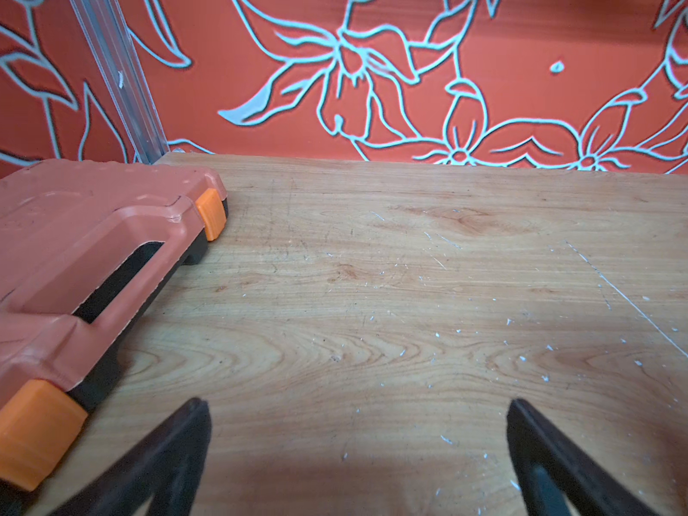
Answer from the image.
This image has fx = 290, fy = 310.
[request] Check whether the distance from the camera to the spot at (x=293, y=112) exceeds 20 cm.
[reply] yes
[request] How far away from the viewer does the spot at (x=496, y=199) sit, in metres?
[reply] 0.378 m
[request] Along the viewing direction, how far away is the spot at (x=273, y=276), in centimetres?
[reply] 26.8 cm
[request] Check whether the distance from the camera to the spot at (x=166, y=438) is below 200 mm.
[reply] yes
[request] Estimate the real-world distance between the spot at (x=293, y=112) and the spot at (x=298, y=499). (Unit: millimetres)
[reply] 436 mm
